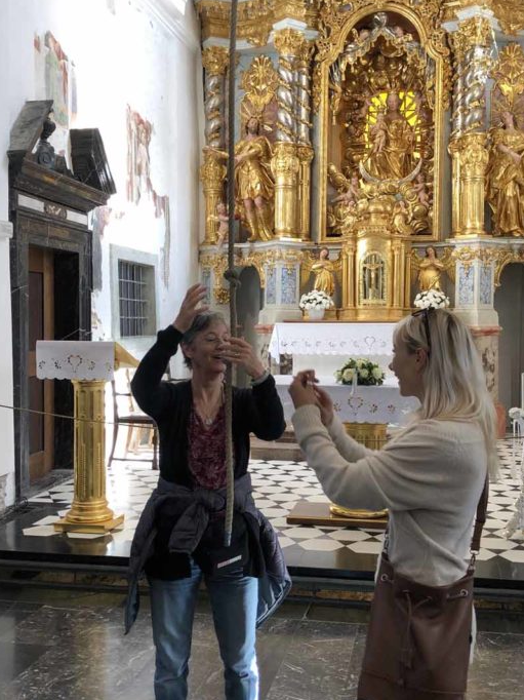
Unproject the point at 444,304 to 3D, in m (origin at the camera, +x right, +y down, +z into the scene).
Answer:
(2.79, -0.70, 13.01)

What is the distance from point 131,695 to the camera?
13.8ft

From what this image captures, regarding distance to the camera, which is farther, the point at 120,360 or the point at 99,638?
the point at 120,360

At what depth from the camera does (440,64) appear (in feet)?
45.3

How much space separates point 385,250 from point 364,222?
560 mm

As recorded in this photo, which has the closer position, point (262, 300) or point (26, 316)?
point (26, 316)

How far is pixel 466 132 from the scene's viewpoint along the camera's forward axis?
13.3 m

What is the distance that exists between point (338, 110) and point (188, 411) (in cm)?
1237

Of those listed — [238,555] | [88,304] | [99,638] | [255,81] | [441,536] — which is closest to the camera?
[441,536]

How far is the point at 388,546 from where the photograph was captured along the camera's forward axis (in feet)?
8.03

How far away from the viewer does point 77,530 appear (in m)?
6.66

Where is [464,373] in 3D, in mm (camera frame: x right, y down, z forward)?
(548, 63, 2304)

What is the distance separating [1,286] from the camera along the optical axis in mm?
7390

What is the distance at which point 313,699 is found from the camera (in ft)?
13.7

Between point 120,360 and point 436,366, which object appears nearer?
point 436,366

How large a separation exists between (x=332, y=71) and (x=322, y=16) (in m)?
0.88

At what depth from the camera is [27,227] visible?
7945 millimetres

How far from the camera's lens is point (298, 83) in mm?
14181

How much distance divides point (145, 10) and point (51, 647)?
31.0 ft

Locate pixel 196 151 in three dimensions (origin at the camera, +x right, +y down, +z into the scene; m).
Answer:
(-1.11, -3.37, 14.58)

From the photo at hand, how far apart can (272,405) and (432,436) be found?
906 mm

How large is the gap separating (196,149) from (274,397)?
39.9 ft

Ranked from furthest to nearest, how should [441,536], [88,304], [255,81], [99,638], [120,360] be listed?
[255,81] → [88,304] → [120,360] → [99,638] → [441,536]
